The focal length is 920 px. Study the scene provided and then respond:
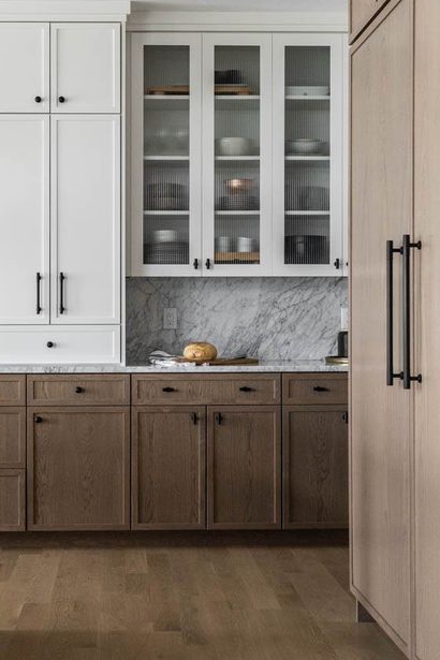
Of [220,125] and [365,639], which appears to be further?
[220,125]

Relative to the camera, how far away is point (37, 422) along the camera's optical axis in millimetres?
4481

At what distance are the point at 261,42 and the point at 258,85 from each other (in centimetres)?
23

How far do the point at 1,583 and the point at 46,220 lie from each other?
1.82 meters

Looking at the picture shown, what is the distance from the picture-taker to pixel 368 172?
311 cm

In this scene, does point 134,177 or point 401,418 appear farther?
point 134,177

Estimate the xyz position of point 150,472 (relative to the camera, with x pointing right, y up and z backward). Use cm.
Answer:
(-34, -70, -452)

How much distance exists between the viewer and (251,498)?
4540 millimetres

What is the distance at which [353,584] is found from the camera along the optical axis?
3380 millimetres

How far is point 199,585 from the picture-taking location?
3.92 metres

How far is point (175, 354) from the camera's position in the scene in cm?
512

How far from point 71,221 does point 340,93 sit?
5.12ft

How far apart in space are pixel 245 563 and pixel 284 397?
823mm

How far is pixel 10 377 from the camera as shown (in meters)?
4.48

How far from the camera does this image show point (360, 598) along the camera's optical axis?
3289 millimetres

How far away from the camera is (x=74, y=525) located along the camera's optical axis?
4.49 meters

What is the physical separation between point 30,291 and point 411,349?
2547 millimetres

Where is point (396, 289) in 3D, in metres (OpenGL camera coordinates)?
(0.54, 0.12, -2.84)

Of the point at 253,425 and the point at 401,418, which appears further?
the point at 253,425

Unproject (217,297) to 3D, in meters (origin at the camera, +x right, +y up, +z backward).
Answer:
(-0.02, 0.18, -5.21)

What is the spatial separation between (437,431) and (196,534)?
2.45m
